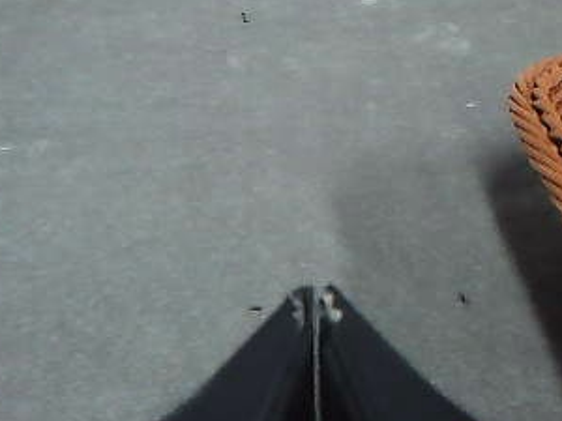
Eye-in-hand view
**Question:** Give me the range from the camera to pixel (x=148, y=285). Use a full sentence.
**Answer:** Along the camera's viewing axis, pixel (x=148, y=285) is 31.5 centimeters out.

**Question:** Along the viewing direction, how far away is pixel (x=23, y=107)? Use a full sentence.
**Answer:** Pixel (x=23, y=107) appears at a camera distance of 42.5 centimeters.

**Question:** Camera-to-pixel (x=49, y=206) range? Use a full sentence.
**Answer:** Pixel (x=49, y=206) sits 35.7 centimeters from the camera.

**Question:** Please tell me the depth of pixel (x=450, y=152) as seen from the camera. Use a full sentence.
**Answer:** The estimated depth of pixel (x=450, y=152) from the camera is 37.0 centimeters.

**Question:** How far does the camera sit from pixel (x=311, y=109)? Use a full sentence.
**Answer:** The range from the camera to pixel (x=311, y=109) is 40.7 centimeters.

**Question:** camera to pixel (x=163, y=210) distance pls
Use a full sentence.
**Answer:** From the viewpoint of this photo, pixel (x=163, y=210) is 35.1 centimeters away.

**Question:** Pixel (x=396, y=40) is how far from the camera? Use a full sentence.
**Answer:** Along the camera's viewing axis, pixel (x=396, y=40) is 46.0 centimeters out.

